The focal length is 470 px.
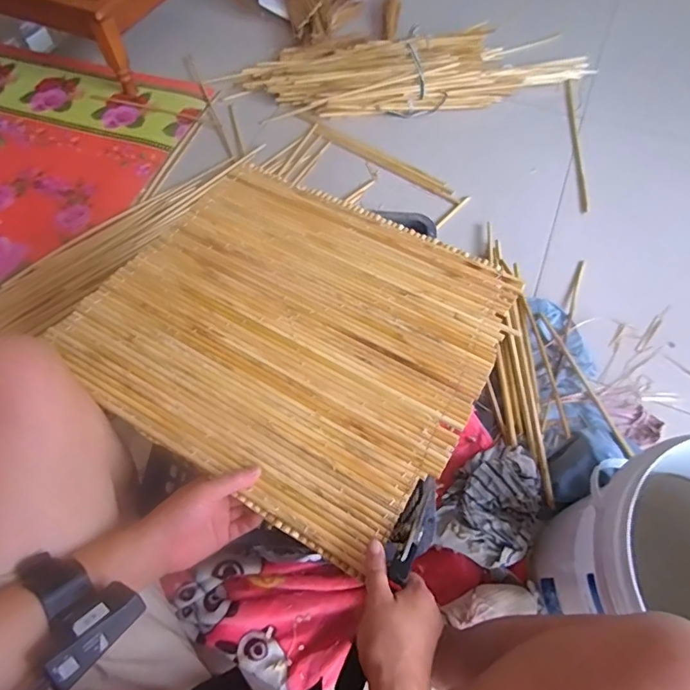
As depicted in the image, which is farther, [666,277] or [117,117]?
[117,117]

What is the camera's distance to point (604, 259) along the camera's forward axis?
1081 millimetres

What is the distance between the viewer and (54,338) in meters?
0.579

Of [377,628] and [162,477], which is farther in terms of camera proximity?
[162,477]

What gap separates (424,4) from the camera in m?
2.132

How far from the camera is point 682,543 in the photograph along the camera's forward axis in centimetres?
64.9

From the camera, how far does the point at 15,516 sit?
15.68 inches

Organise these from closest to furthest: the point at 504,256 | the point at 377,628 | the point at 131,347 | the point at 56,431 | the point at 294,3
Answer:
1. the point at 377,628
2. the point at 56,431
3. the point at 131,347
4. the point at 504,256
5. the point at 294,3

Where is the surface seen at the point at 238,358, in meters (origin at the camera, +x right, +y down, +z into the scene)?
(-0.129, 0.017, 0.577)

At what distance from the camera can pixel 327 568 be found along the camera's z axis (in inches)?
29.49

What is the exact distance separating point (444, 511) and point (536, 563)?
15.7 centimetres

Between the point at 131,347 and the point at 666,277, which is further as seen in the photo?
the point at 666,277

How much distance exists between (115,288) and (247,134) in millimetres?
831

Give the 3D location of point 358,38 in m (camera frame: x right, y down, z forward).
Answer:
(0.040, -0.929, 1.438)

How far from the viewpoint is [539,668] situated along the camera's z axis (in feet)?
1.205

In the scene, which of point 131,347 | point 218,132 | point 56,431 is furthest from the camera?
point 218,132

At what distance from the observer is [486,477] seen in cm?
76.9

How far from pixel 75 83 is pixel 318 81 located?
28.61 inches

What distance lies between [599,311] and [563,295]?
0.258ft

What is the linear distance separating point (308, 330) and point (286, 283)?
8.4 centimetres

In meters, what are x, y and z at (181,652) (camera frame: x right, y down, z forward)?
(-0.154, 0.290, 0.448)

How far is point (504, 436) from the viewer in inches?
32.64

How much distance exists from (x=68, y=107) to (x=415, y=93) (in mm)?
988
